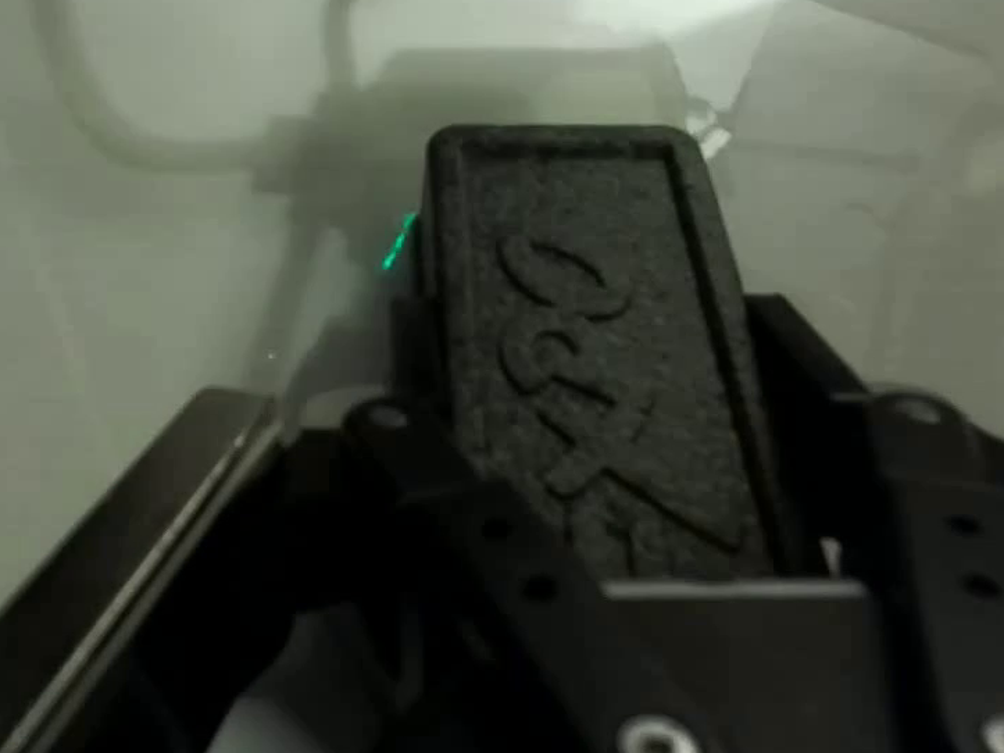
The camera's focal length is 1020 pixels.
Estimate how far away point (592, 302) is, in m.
0.156
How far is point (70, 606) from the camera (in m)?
0.090
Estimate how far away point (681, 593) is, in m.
0.096
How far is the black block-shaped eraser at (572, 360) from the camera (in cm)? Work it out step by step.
Physical span ≈ 4.9 cm
Edges: (437, 392), (746, 320)
Span in pixels = √((746 - 437)² + (392 - 320)²) = 317 px
Depth = focal length · physical span / span in pixels = 1020 · 4.9 / 317 = 15.8 cm
